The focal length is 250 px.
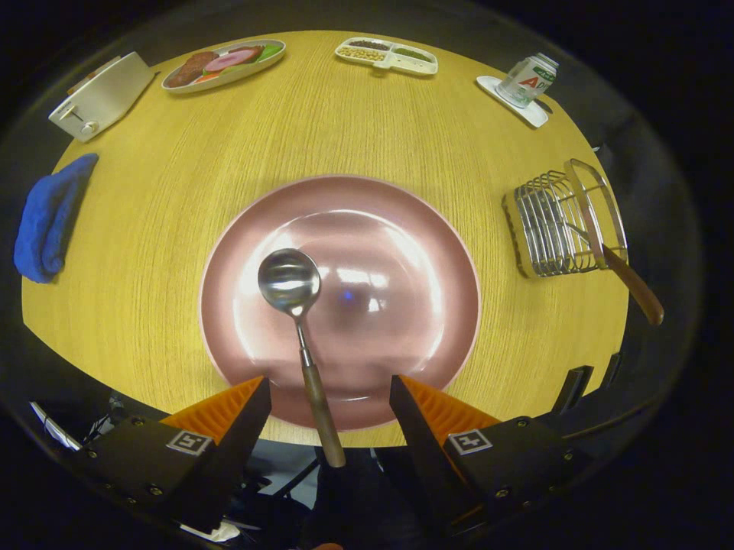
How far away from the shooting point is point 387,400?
0.542ft

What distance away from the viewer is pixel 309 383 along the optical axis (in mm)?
148

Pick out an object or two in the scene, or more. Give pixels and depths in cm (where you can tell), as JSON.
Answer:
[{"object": "spoon", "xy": [291, 286], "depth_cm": 15.3}, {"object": "white toaster", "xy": [100, 95]}, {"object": "wooden handle", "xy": [634, 286]}, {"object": "white coaster", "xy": [537, 115]}, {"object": "wire cutlery holder", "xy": [554, 224]}, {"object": "blue cloth", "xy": [50, 217]}]

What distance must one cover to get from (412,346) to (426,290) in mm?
49

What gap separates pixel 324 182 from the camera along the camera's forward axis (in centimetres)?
16.2

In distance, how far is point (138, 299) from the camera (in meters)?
0.16

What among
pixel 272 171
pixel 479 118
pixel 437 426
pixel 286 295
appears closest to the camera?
pixel 437 426

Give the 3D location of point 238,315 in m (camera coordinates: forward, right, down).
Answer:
(0.161, -0.092, 0.033)

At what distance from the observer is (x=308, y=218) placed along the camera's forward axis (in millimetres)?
173

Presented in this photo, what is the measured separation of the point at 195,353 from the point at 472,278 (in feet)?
0.75

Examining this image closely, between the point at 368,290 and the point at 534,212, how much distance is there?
0.17m

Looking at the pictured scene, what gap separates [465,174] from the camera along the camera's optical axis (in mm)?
210

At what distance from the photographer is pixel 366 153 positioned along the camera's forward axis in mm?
198

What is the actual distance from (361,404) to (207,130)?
330 millimetres

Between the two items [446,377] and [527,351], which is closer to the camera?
[446,377]

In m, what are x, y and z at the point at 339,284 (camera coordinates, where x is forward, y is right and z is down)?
(0.177, -0.020, 0.008)

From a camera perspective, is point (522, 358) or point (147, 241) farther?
point (522, 358)

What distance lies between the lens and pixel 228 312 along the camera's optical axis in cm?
15.7
